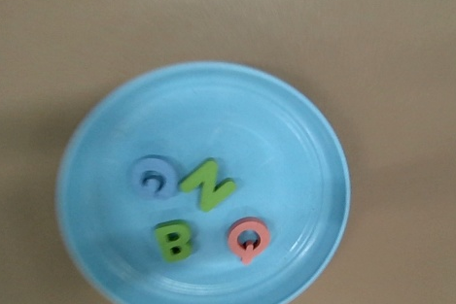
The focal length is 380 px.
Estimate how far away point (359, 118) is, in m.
0.28
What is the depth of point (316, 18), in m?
0.25
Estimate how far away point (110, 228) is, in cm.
26.8
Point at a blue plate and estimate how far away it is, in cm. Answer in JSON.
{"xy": [181, 116], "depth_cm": 25.3}
